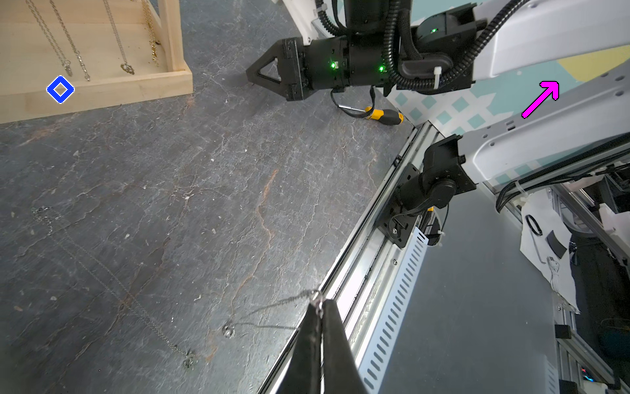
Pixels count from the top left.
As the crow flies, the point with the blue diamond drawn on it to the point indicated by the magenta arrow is 83.7 centimeters.
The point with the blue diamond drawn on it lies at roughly 24.8 centimeters from the camera.
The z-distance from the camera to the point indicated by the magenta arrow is 47.0 centimeters.
